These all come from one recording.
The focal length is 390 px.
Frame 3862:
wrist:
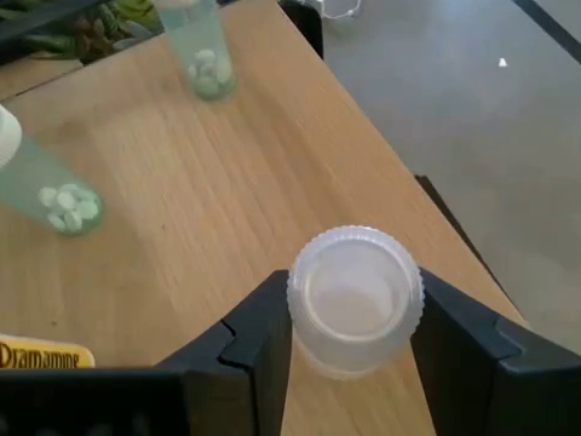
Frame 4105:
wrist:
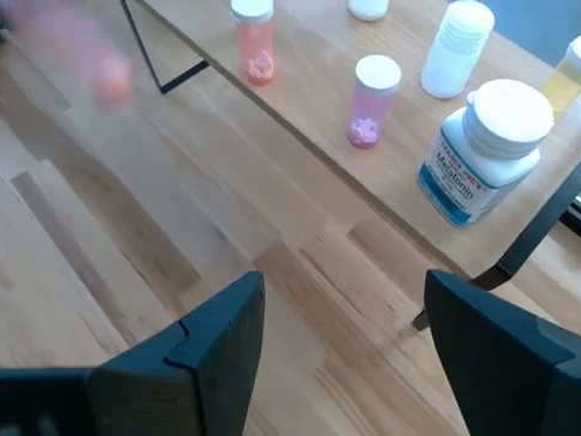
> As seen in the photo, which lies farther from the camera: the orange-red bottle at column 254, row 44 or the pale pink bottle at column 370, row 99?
The orange-red bottle
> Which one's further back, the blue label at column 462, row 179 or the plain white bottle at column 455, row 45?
The plain white bottle
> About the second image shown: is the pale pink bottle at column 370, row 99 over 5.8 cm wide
Nope
